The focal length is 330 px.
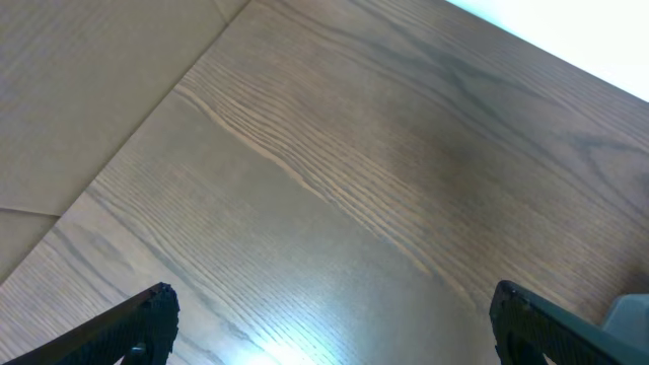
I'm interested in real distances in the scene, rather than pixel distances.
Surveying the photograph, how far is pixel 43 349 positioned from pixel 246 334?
37.8 cm

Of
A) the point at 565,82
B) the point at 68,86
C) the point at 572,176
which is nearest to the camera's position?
the point at 68,86

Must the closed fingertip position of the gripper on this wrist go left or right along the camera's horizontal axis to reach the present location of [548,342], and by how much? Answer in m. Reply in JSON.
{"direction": "right", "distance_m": 0.044}

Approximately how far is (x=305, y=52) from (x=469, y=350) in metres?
0.453

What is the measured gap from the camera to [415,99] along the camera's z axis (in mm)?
460

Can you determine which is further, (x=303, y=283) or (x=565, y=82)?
(x=565, y=82)

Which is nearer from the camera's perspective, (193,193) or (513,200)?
(513,200)

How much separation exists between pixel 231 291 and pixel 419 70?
0.396 m

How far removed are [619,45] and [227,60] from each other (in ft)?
1.701

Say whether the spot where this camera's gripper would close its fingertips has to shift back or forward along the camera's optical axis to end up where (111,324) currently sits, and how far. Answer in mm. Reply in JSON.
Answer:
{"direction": "back", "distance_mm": 23}

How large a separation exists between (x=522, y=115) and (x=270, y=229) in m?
0.372

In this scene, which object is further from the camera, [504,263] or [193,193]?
[193,193]

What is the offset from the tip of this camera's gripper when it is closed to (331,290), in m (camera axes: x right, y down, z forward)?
(0.006, 0.099, 0.313)

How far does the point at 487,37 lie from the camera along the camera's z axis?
1.553 feet

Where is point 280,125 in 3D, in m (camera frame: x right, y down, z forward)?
(-0.067, -0.083, 0.469)

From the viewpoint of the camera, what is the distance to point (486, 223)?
41.1 centimetres

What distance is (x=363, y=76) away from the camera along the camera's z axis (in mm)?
476

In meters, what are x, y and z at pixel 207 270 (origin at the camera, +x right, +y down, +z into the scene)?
(-0.156, 0.113, 0.428)

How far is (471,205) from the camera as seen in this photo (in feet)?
1.373

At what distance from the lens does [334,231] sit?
0.425m

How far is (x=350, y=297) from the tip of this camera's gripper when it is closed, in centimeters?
32.8

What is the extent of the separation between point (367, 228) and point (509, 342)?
0.344 metres

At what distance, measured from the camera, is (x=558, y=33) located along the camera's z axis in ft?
1.413

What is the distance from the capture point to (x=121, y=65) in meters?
0.415

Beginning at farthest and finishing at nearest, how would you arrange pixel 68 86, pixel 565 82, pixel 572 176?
pixel 565 82 > pixel 572 176 > pixel 68 86

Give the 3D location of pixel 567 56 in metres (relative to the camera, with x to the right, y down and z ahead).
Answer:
(0.331, -0.175, 0.449)

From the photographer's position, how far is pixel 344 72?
480mm
